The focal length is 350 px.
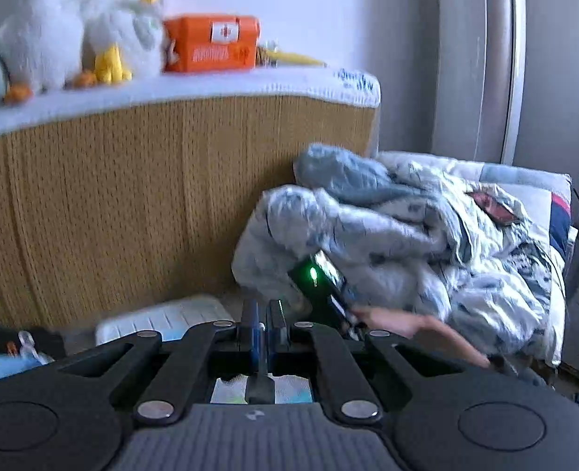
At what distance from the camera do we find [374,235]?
557mm

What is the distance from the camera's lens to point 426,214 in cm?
55.6

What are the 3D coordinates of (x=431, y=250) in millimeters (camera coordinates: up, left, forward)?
(-27, -239, 557)

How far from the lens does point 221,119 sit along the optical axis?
0.67 metres

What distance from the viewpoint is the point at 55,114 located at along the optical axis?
46.1cm

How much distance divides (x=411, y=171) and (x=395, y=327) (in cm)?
40.9

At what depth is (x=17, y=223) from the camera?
0.47 meters

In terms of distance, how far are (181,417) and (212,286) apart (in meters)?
0.71

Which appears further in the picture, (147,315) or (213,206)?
(213,206)

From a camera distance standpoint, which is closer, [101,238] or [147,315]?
[101,238]

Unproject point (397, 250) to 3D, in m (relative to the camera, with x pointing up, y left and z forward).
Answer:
(-0.026, -0.180, 0.564)

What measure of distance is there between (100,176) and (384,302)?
1.772 feet

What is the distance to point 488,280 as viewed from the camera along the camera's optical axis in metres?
0.54

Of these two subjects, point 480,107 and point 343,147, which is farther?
point 480,107

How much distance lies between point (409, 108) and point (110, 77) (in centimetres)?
117.5

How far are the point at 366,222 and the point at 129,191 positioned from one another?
1.408 ft

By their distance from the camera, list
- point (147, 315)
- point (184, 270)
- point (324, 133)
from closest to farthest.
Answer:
point (147, 315) < point (184, 270) < point (324, 133)

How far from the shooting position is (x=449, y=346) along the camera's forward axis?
374 mm

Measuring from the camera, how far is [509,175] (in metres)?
0.77

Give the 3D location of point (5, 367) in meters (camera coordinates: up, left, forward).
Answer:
(-0.217, 0.442, 0.388)

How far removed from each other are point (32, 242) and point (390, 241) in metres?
0.62

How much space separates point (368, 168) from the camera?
2.284ft

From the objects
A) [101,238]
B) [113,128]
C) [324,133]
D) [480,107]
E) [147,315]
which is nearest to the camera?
[113,128]
